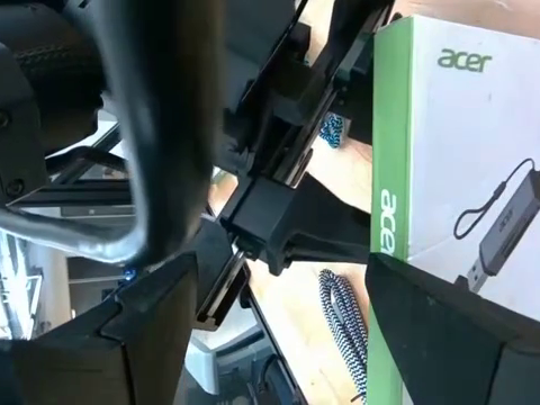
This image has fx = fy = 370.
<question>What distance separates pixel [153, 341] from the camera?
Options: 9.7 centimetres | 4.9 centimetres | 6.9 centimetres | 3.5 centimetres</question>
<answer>6.9 centimetres</answer>
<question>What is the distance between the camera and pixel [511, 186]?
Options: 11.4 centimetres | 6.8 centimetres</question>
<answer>11.4 centimetres</answer>
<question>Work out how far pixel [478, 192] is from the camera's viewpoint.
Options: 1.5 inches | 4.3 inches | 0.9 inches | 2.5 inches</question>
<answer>4.3 inches</answer>
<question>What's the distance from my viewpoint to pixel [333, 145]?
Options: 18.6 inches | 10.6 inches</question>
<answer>10.6 inches</answer>
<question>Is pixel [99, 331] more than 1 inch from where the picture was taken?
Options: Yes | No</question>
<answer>Yes</answer>
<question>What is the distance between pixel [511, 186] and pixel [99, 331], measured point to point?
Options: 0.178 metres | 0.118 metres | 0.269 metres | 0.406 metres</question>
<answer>0.118 metres</answer>
